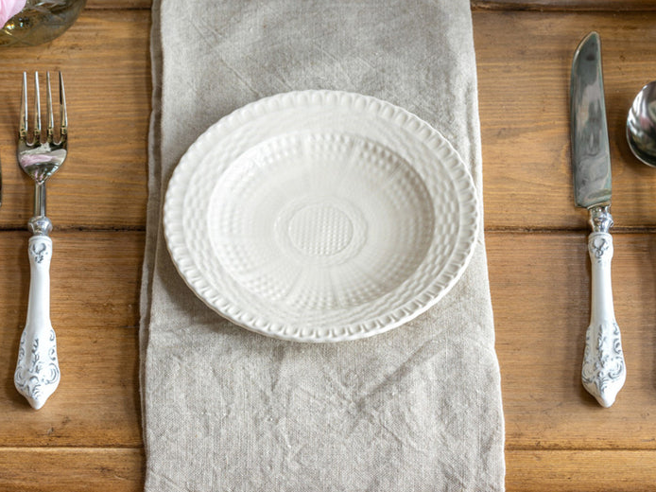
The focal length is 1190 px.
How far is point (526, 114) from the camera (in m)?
0.717
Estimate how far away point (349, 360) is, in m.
0.631
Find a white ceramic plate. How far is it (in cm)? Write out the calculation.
Location: (320, 216)
Edges: (164, 219), (476, 216)
Size in the image = √((476 − 164)² + (219 − 216)²) = 312 px
Real size ≈ 17.2 cm
Distance = focal length × real size / size in the image = 1190 × 17.2 / 312 = 65.6 cm
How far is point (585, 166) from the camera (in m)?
0.694
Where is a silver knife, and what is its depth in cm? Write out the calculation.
Location: (602, 221)
Edges: (585, 37), (605, 406)
Size in the image = √((605 − 585)² + (406 − 37)²) = 370 px
Real size ≈ 21.1 cm
Distance = focal length × real size / size in the image = 1190 × 21.1 / 370 = 67.9 cm
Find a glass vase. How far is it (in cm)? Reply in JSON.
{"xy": [47, 0], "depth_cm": 70.7}
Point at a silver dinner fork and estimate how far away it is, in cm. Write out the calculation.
Location: (41, 245)
Edges: (35, 407), (46, 75)
Size in the image = √((46 − 35)² + (407 − 75)²) = 332 px
Real size ≈ 18.0 cm
Distance = focal length × real size / size in the image = 1190 × 18.0 / 332 = 64.5 cm
